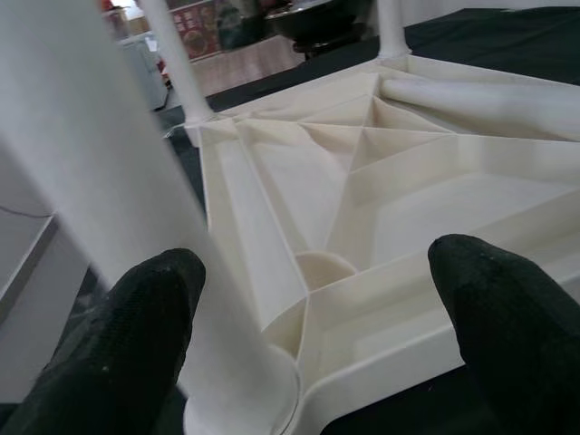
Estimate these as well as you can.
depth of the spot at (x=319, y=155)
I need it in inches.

Approximately 14.5 inches

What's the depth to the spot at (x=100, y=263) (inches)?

Approximately 3.9 inches

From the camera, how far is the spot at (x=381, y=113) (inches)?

Approximately 16.0 inches

